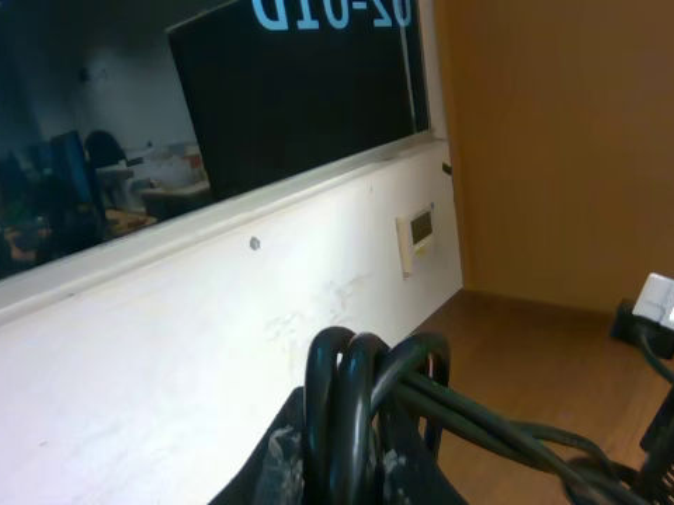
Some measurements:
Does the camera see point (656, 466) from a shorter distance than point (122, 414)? Yes.
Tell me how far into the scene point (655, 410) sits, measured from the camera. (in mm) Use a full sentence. Seen from the camera, point (655, 410) lies at a depth of 655 mm.
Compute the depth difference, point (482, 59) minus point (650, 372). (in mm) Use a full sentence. The depth offset of point (482, 59) relative to point (650, 372) is 194 mm.
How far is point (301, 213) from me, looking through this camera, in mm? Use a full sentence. Judging by eye, point (301, 213) is 717 mm from the camera.
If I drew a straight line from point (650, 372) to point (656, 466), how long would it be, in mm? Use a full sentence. A straight line from point (650, 372) to point (656, 466) would be 583 mm long.
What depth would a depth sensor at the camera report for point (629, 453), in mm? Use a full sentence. The distance from the camera to point (629, 453) comes out to 595 mm.
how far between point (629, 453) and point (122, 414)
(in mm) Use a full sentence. A string stretched from point (629, 453) to point (122, 414) would measure 653 mm.
